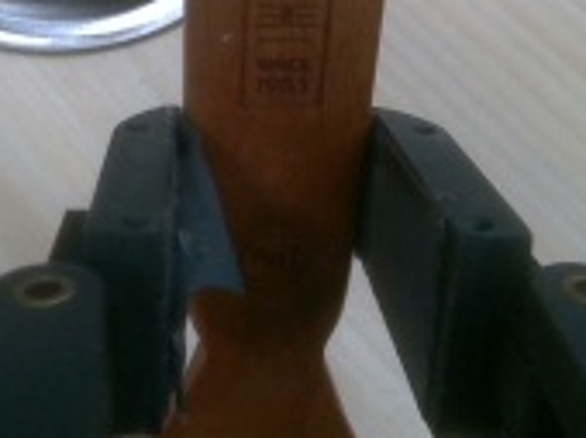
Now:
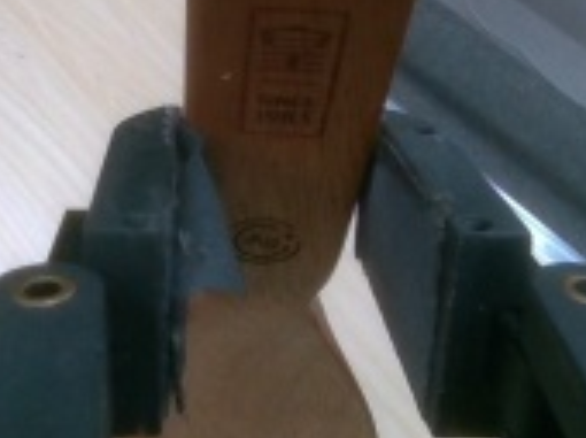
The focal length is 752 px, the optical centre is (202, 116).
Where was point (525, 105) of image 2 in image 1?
out of view
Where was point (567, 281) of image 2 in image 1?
on the gripper
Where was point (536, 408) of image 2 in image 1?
on the gripper
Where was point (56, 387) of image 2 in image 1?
on the gripper
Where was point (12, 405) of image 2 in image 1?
on the gripper
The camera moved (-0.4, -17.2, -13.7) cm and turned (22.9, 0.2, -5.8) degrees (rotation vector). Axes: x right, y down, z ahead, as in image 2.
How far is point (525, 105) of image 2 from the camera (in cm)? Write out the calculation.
In image 1: out of view, so can't triangulate
Depth by eye ≈ 172.9 cm
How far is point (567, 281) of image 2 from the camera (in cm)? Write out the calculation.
In image 1: it moves with the camera, so can't triangulate
Depth by eye ≈ 7.0 cm
